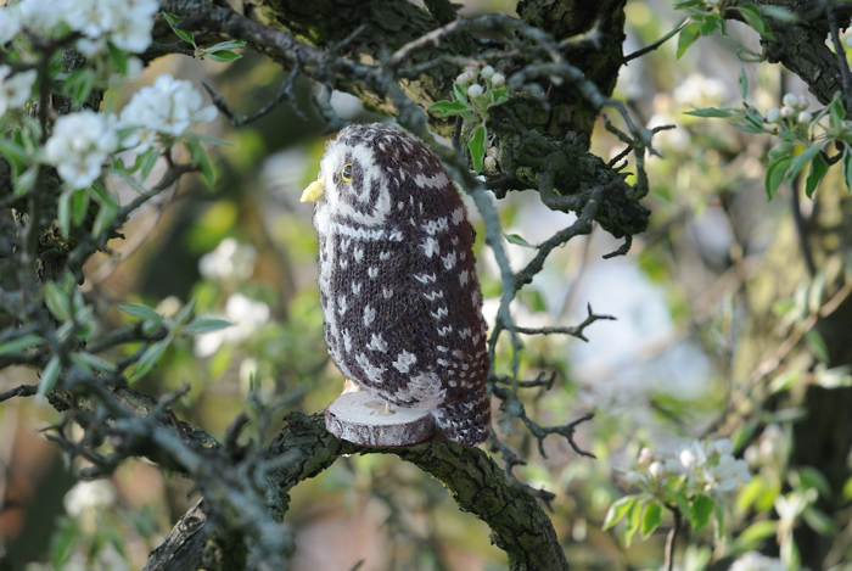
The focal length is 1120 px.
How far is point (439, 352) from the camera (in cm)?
69.4
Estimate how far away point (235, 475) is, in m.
0.519
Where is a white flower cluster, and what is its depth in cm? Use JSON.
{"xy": [102, 130], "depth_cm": 52.2}
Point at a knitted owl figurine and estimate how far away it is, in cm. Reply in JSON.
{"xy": [402, 279], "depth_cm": 68.2}
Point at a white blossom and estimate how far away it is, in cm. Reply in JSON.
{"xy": [163, 111], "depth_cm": 54.9}
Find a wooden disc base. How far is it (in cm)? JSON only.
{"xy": [376, 421], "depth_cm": 70.5}
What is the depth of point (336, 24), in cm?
83.0
